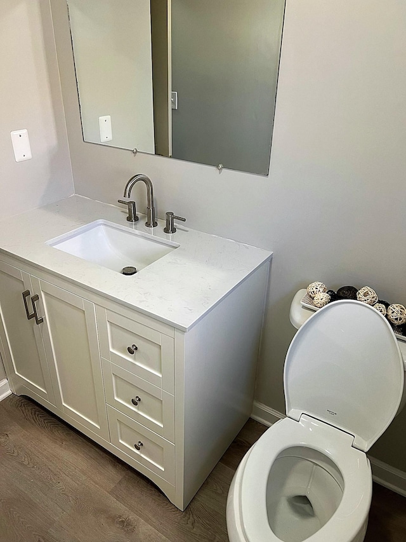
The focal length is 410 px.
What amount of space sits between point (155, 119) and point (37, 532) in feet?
5.08

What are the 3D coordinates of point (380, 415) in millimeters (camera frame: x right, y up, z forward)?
(512, -414, 1185)

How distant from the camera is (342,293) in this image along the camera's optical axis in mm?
1323

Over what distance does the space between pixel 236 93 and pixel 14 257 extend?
3.12 feet

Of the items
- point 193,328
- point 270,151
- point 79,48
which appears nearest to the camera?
point 193,328

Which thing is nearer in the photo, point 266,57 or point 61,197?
point 266,57

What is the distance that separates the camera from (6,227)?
5.37 feet

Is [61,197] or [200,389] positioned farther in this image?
[61,197]

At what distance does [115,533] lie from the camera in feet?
4.70

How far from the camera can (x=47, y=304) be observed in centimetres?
149

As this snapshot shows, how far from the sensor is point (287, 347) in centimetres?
163

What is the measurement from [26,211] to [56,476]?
1.09 m

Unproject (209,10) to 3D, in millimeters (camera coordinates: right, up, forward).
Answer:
(21, 821, 1301)

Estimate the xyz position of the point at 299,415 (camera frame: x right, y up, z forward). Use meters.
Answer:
(0.31, -0.46, 1.31)

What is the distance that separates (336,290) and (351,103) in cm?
60

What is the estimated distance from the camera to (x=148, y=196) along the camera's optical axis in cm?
159

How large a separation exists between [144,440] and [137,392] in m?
0.22

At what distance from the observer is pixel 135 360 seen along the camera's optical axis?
1.30m

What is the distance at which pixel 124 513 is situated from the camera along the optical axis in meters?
1.49

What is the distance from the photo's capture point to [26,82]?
1.62 m

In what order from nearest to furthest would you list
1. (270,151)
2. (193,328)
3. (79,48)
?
(193,328) < (270,151) < (79,48)

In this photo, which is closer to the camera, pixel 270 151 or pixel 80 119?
pixel 270 151

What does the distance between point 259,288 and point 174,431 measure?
57 centimetres
